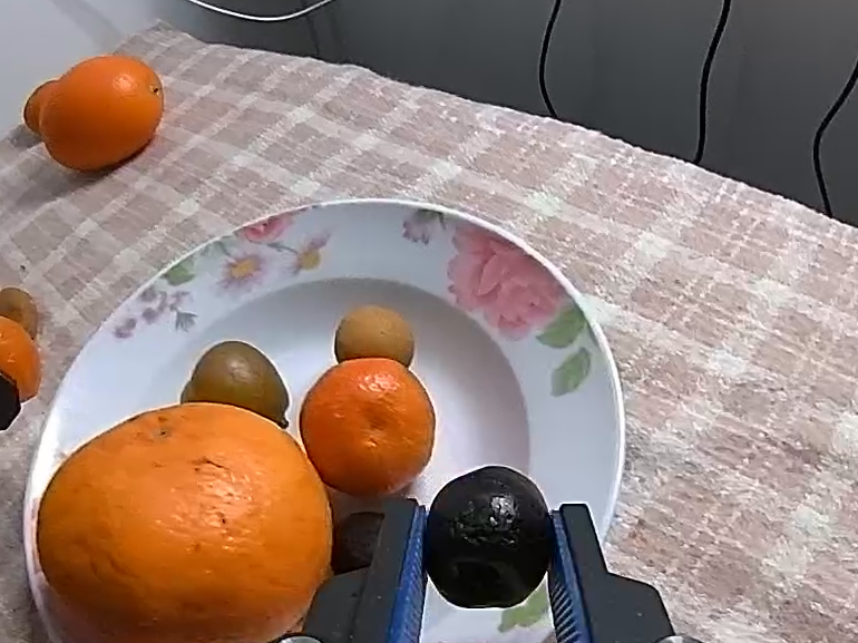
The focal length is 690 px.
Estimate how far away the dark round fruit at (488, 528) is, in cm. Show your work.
Real size ≈ 2.5 cm
Endpoints: (488, 467), (488, 609)
Apparent size = 609 - 467 = 142 px
Depth = focal length × real size / apparent size = 690 × 2.5 / 142 = 12.1 cm
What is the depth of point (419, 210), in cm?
22.2
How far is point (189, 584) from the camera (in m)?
0.125
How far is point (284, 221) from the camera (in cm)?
23.2
